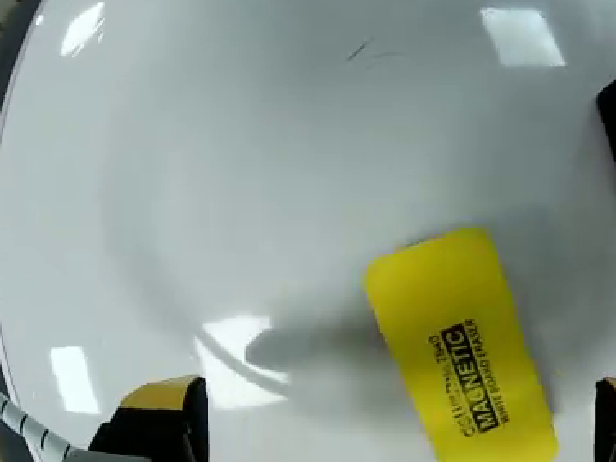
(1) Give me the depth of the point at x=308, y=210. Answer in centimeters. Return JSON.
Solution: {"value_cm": 15.3}
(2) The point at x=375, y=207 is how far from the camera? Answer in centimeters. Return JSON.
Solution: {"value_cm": 14.7}
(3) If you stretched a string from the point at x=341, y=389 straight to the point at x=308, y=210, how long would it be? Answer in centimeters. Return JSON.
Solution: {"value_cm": 8.0}
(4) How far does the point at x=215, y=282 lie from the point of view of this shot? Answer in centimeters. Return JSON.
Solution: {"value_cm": 15.8}
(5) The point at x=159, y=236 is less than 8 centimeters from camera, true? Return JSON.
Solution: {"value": false}
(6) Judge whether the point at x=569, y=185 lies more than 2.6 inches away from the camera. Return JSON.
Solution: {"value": true}
